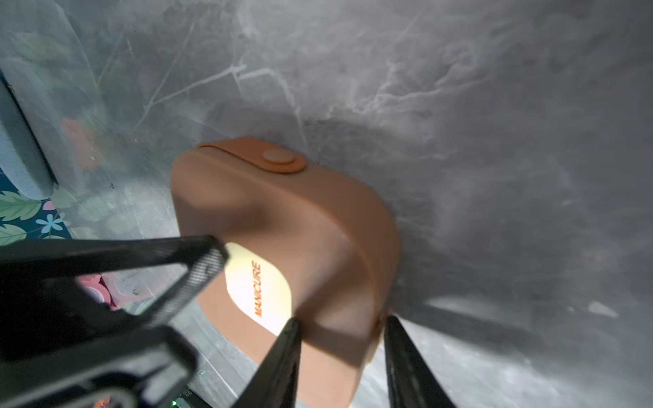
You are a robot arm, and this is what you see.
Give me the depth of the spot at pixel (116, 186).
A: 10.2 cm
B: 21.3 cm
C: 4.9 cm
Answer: B
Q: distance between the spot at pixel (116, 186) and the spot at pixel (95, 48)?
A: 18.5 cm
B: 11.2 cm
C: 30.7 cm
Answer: B
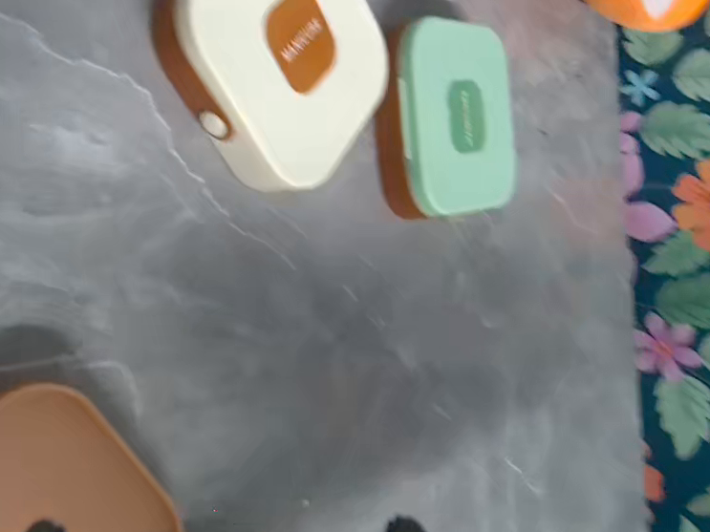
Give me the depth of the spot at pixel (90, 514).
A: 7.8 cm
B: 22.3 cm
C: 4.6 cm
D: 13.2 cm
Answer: B
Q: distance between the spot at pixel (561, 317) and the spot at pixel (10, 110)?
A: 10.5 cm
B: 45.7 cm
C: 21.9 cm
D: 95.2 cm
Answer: B
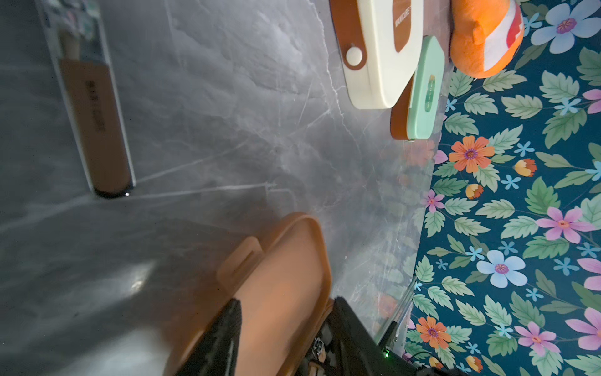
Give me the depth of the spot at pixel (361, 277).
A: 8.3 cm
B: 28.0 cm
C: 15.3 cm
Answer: B
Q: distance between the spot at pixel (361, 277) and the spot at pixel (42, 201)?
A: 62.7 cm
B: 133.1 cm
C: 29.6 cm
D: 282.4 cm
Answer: C
